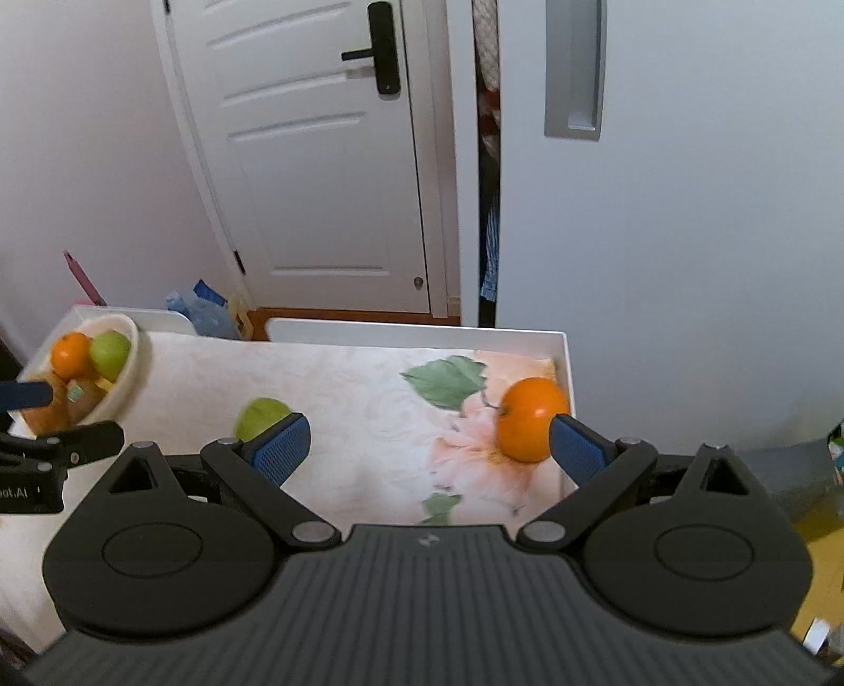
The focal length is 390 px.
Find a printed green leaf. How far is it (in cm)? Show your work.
Location: (447, 382)
Edges: (416, 392), (481, 376)
Size in pixels = √((481 - 416)² + (392 - 376)²) = 67 px
True size ≈ 5.5 cm
Depth = focal length × true size / size in pixels = 390 × 5.5 / 67 = 32.0 cm
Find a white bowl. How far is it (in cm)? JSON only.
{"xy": [109, 406], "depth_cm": 29.1}
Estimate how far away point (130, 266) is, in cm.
94.9
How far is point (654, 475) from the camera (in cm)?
7.6
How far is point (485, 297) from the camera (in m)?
0.401
